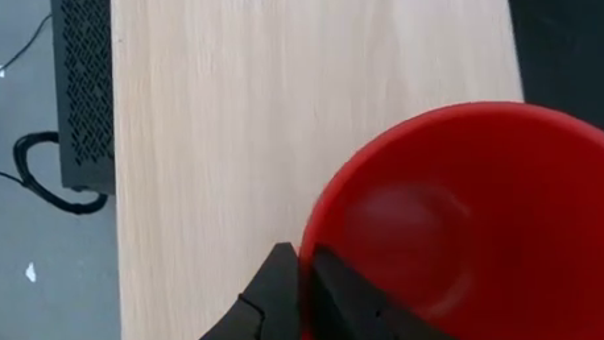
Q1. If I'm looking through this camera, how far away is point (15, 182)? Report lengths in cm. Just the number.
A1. 130.8

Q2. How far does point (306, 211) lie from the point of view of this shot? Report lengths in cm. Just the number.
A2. 19.2

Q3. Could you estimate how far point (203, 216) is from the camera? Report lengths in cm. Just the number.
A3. 19.7

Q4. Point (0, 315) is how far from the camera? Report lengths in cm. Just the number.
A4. 124.5

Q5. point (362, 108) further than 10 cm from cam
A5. Yes

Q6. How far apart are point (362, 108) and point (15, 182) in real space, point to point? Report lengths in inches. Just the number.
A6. 58.0

